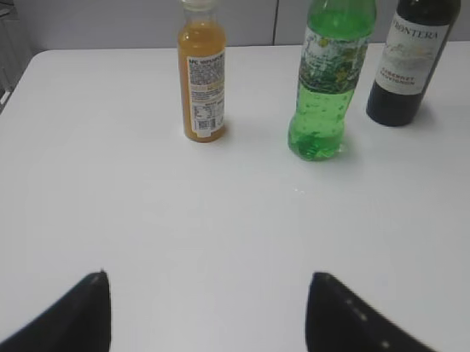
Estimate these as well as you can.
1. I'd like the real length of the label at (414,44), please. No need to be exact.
8 cm
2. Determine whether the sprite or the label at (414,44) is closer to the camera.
the sprite
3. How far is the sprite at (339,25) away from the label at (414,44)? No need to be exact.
12 cm
